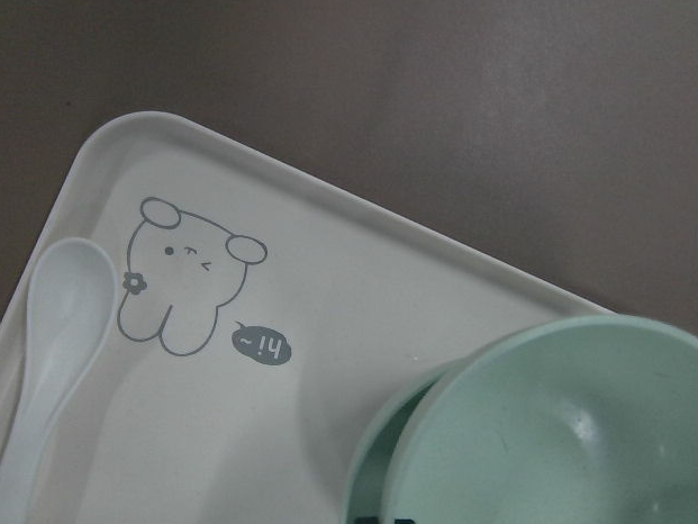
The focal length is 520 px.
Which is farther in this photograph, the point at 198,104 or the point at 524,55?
the point at 524,55

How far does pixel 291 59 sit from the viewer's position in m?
0.245

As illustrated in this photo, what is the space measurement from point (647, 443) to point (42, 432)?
24.0cm

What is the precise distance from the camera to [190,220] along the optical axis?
0.776 feet

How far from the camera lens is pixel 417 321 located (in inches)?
9.89

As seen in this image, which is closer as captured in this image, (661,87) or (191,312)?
(191,312)

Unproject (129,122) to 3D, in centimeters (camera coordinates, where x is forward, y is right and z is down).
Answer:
(22.5, -9.4, -6.0)

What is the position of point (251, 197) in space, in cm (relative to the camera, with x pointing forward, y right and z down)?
(24.0, -4.5, -3.0)

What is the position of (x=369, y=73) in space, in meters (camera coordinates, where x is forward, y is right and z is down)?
(0.250, 0.010, -0.090)

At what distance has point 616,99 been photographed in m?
0.269

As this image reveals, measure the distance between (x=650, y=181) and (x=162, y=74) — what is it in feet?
0.809

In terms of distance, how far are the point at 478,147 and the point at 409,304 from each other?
84 mm

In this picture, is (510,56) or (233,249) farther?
(510,56)

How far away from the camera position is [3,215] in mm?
226

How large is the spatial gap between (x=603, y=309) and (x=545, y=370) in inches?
3.39

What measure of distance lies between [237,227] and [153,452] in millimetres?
108

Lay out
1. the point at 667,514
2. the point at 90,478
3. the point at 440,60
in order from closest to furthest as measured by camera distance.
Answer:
the point at 667,514 < the point at 90,478 < the point at 440,60

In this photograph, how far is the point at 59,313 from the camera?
21.8 centimetres

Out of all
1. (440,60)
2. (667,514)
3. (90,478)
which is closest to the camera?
(667,514)

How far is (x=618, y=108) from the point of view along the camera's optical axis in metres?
0.269

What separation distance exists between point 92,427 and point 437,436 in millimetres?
151

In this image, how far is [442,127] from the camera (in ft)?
0.838

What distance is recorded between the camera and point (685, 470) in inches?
7.41
